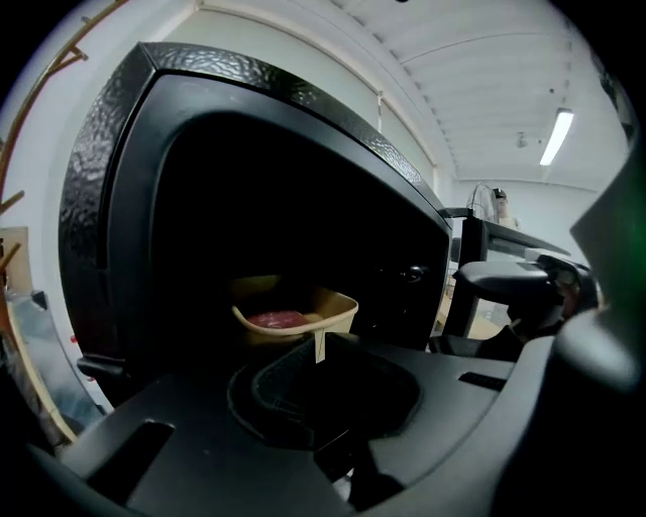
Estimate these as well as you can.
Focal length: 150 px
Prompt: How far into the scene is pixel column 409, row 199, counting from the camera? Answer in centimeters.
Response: About 10.3 cm.

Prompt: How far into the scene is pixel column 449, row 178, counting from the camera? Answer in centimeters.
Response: About 207.1 cm.

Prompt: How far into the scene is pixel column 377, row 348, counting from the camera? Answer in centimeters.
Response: About 7.7 cm.

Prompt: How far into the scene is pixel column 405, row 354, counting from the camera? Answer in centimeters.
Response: About 6.4 cm.

